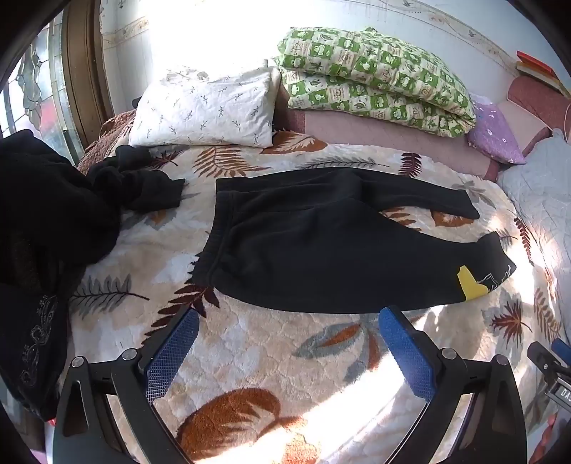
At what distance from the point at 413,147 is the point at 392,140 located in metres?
0.070

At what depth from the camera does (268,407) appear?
6.20 inches

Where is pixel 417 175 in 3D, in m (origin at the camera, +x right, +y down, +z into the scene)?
(0.313, -0.169, 0.451)

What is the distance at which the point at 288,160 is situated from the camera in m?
0.443

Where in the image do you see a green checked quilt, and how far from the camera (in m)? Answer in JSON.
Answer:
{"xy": [375, 78], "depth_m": 0.335}

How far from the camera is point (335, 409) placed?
0.516 ft

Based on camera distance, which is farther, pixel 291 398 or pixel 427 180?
pixel 427 180

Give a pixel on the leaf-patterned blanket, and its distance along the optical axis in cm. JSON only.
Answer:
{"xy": [249, 350], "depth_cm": 19.7}

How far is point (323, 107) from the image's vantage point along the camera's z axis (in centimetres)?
45.2

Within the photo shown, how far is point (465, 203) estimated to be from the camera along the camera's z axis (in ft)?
1.216

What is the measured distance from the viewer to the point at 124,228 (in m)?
0.290

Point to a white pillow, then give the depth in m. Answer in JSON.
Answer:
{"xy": [203, 106], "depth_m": 0.404}

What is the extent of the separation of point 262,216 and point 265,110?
0.999ft

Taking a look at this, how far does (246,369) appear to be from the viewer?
18.2 centimetres

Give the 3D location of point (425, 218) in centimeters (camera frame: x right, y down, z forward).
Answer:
(24.9, -4.6, 34.3)

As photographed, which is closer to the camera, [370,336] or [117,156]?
[370,336]

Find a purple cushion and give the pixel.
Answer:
(494, 131)

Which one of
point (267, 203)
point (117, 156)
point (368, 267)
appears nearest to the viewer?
point (368, 267)

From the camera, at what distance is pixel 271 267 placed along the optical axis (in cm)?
25.6

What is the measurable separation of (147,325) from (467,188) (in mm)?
742

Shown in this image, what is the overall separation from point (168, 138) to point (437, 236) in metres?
0.603
